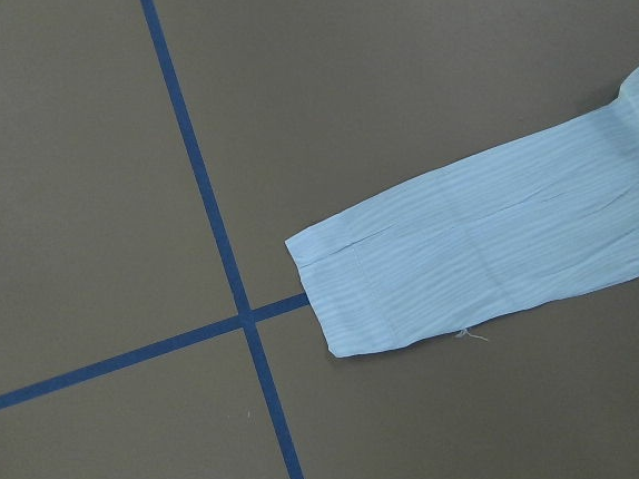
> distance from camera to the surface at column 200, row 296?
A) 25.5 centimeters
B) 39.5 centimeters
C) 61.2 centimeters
B
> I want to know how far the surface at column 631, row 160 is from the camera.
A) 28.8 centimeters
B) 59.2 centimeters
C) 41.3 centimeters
C
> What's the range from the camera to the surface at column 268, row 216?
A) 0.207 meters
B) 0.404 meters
B
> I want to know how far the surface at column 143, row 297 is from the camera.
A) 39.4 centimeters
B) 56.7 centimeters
A
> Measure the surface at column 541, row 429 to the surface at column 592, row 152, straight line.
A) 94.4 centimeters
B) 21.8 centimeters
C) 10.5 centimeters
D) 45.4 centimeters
B
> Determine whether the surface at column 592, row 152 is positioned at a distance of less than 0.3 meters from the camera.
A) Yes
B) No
B
